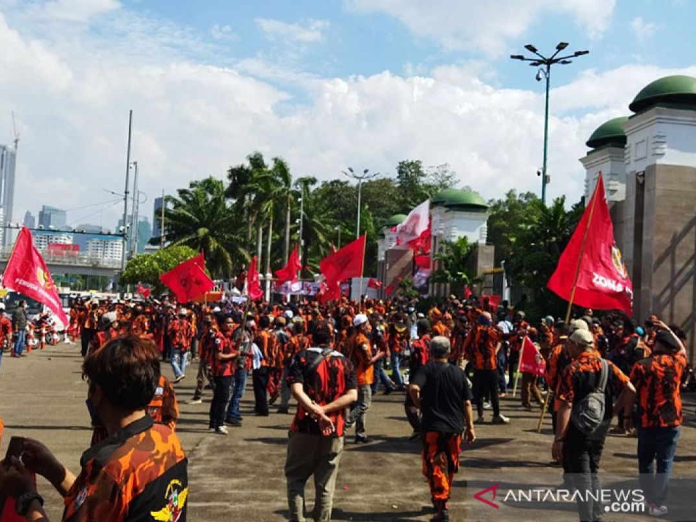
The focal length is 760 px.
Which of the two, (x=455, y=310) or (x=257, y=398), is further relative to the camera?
(x=455, y=310)

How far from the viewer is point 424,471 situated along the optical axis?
6.78m

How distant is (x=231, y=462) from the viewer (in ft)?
30.4

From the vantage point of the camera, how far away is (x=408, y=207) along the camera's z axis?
76498 millimetres

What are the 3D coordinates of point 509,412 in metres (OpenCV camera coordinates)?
(2.95, 2.77, 13.91)

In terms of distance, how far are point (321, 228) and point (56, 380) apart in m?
48.0

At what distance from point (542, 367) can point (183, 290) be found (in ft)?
38.4

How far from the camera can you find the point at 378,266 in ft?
182

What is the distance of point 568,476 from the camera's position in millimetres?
6292

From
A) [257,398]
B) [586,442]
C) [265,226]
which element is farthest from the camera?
[265,226]

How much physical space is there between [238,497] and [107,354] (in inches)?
207

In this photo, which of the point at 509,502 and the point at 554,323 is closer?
the point at 509,502

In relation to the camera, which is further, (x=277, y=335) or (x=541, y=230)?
(x=541, y=230)

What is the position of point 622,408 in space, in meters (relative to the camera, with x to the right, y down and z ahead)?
(2.57, 1.38, 7.12)

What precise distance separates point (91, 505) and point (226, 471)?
6.51m

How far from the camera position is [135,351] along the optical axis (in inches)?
109

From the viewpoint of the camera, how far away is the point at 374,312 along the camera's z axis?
61.1ft

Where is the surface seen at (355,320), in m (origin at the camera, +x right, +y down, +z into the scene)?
(0.11, 0.90, 11.45)

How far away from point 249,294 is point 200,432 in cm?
318

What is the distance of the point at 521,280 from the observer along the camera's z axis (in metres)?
24.5

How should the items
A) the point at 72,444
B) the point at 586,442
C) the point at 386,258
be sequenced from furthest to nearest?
the point at 386,258
the point at 72,444
the point at 586,442

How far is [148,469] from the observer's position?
2.55 m

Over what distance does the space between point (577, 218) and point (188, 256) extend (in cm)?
3195
